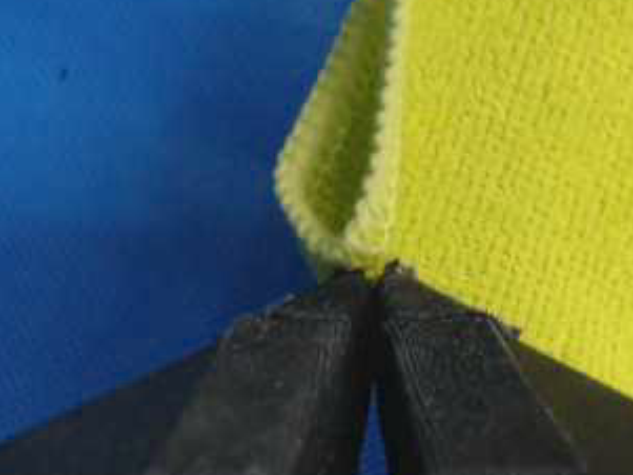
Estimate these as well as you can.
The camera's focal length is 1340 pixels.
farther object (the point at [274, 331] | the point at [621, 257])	The point at [621, 257].
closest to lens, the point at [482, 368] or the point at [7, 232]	The point at [482, 368].
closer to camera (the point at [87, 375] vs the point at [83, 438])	The point at [83, 438].
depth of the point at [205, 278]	181 millimetres.
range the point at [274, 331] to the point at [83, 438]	31 millimetres.
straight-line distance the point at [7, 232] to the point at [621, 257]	83 millimetres.
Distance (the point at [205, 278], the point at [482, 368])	80 millimetres.
